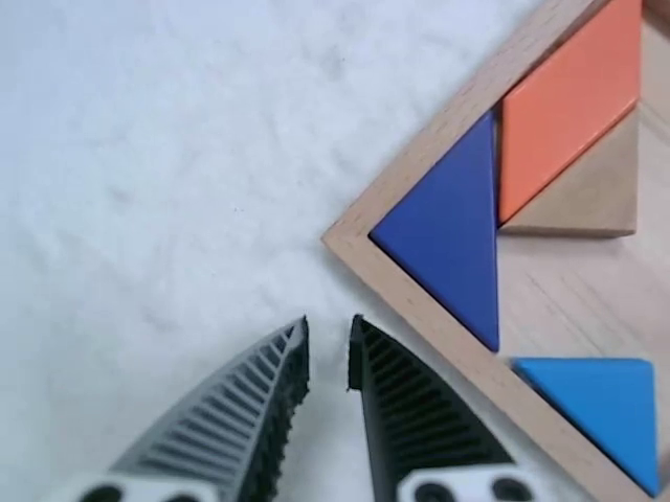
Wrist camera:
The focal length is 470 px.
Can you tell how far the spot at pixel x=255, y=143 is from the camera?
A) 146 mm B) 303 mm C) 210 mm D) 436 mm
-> A
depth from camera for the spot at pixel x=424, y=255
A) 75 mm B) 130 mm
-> B
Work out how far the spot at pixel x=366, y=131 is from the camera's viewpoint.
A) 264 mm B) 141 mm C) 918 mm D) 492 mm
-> B
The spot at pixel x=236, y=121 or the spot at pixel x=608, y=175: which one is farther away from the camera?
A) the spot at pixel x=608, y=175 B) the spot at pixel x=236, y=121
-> B
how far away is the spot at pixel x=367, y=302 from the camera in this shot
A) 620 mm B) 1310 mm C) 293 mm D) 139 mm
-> D
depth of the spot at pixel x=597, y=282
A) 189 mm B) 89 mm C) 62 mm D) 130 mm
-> D
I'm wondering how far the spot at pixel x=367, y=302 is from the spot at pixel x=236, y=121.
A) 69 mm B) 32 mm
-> A
